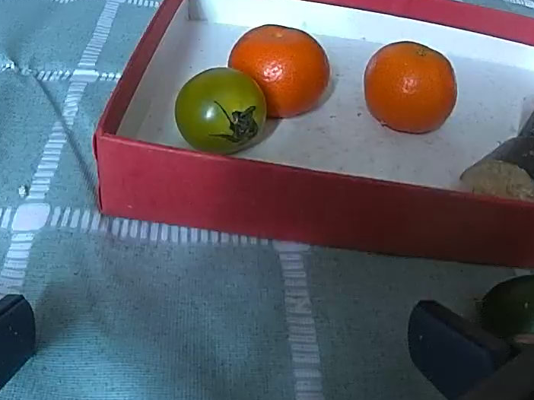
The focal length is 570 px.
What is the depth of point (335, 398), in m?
0.15
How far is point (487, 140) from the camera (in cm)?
25.9
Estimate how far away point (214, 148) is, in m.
0.21
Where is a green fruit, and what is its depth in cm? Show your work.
Location: (219, 105)
Endpoints: (175, 110), (265, 110)
Apparent span = 265 - 175 = 90 px
Real span ≈ 3.4 cm
Depth = focal length * real span / apparent span = 570 * 3.4 / 90 = 21.5 cm
